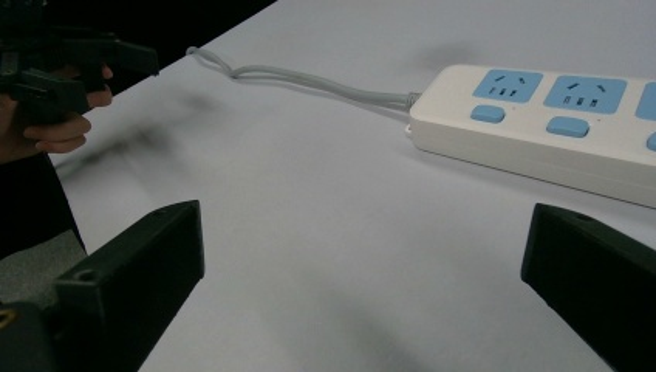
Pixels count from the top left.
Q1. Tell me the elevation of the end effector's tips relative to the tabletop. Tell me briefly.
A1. The tips are 8.3cm up.

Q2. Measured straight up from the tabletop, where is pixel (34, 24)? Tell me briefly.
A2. It's 13.4cm up.

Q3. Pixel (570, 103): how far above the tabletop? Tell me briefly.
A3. It's 2.8cm up.

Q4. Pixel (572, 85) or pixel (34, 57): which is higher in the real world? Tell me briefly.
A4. Pixel (34, 57) is higher.

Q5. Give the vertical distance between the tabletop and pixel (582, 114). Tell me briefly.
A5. It's 2.8cm up.

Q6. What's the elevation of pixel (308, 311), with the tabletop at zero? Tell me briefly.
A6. It's 0.0cm up.

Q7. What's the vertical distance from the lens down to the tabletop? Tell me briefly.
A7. The camera is at 16.7cm.

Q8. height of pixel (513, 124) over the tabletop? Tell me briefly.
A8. Its height is 2.8cm.

